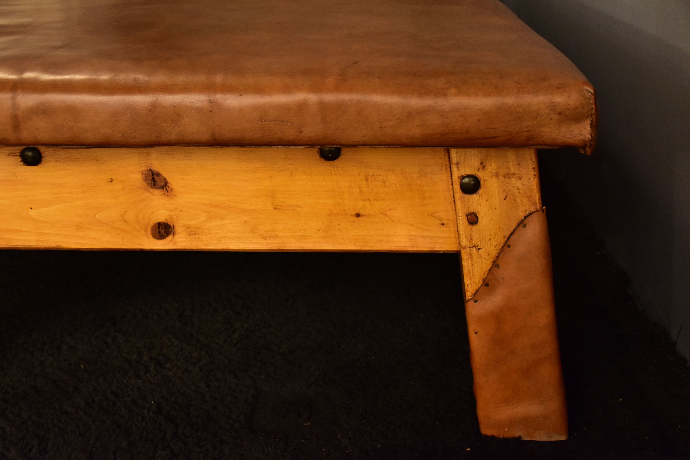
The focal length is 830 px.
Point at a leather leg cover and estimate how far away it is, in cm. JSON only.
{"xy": [519, 341], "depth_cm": 88.6}
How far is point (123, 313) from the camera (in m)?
1.133
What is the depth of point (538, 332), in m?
0.882
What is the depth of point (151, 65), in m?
0.818
